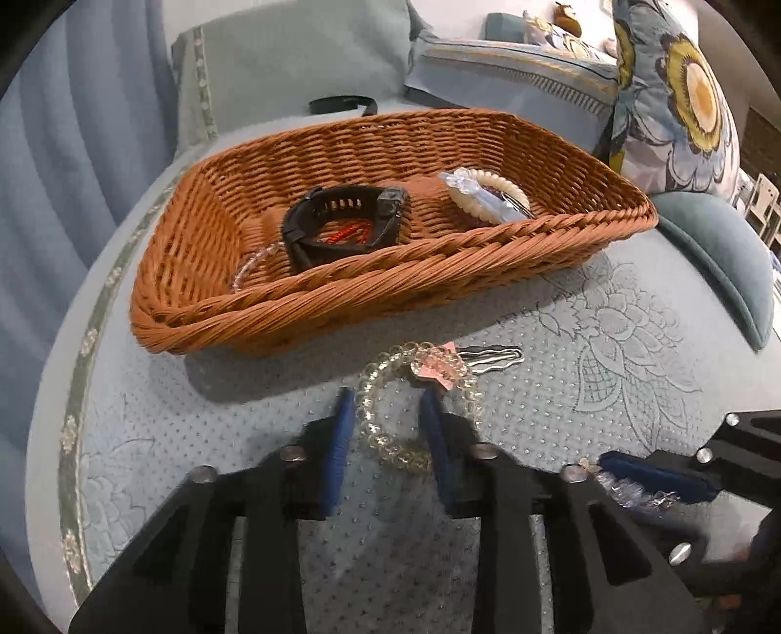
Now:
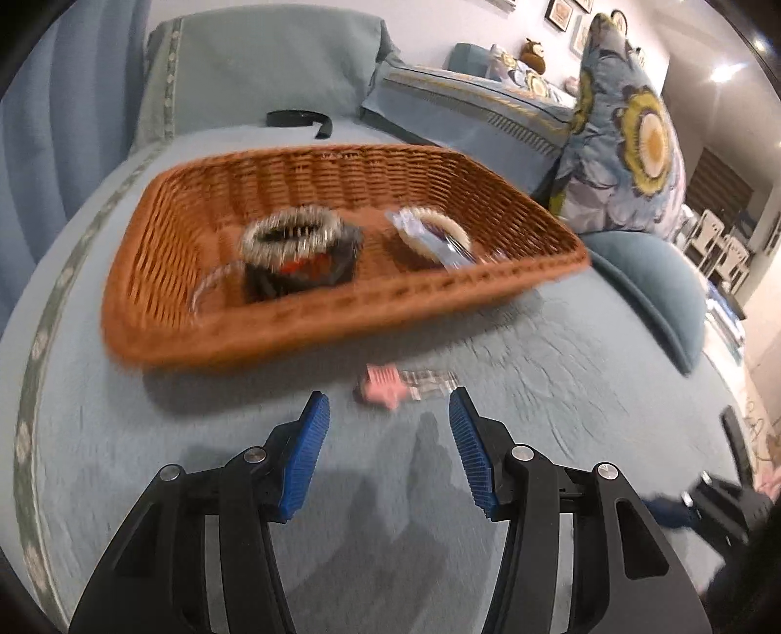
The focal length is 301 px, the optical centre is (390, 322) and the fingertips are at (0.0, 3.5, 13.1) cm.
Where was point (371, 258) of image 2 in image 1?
[424, 227]
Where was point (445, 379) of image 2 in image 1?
[508, 353]
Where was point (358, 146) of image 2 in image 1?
[399, 114]
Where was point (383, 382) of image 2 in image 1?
[439, 359]
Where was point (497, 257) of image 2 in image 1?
[560, 219]
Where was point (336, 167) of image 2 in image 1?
[379, 137]
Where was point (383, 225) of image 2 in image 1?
[435, 192]
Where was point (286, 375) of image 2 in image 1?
[333, 354]
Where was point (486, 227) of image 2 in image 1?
[546, 188]
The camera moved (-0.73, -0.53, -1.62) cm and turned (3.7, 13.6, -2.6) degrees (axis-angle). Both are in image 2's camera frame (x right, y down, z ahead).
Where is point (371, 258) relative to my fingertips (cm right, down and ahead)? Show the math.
Match in image 1: (424, 227)
Lens distortion: too large to triangulate
Depth by eye ≈ 20.0 cm
Right of the camera = (x − centre x) × depth ÷ focal length = (371 − 390) × 20.0 ÷ 301 = -1.3 cm
Down from the camera = (y − centre y) × depth ÷ focal length = (258 − 322) × 20.0 ÷ 301 = -4.3 cm
Offset = (right, down, depth) − fingertips = (-1.3, -4.3, 20.0) − (0.0, 3.5, 13.1) = (-1.3, -7.8, 6.9) cm
Would the fingertips close on that exact spot? no
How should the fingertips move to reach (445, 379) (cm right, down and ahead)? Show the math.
Match in image 1: (508, 353)
Lens distortion: too large to triangulate
Depth by eye ≈ 16.2 cm
Right of the camera = (x − centre x) × depth ÷ focal length = (445 − 390) × 16.2 ÷ 301 = 3.0 cm
Down from the camera = (y − centre y) × depth ÷ focal length = (379 − 322) × 16.2 ÷ 301 = 3.1 cm
Offset = (right, down, depth) − fingertips = (3.0, 3.1, 16.2) − (0.0, 3.5, 13.1) = (3.0, -0.4, 3.1) cm
Would the fingertips close on that exact spot? no
